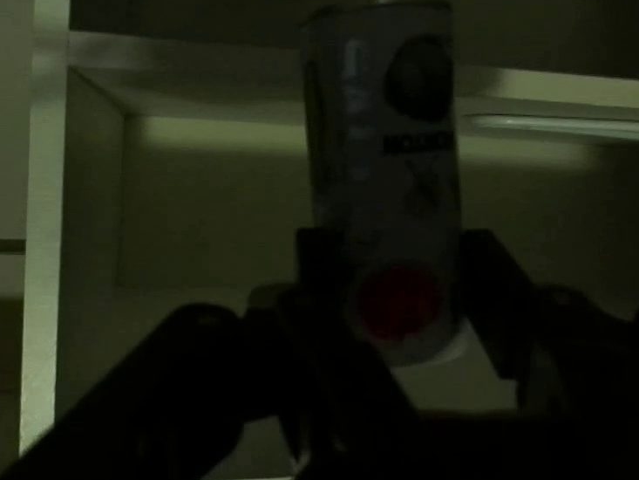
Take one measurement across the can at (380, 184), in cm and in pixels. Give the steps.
True size ≈ 3.7 cm
Edge pixels: (311, 187), (460, 181)
Apparent size = √((460 - 311)² + (187 - 181)²) = 149 px
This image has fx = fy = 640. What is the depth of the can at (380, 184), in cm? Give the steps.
Distance from the camera = focal length × true size / apparent size = 640 × 3.7 / 149 = 15.9 cm
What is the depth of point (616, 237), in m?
0.727
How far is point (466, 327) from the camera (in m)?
0.163
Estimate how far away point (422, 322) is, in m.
0.154
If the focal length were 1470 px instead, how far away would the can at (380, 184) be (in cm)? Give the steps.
Distance from the camera = focal length × true size / apparent size = 1470 × 3.7 / 149 = 36.5 cm
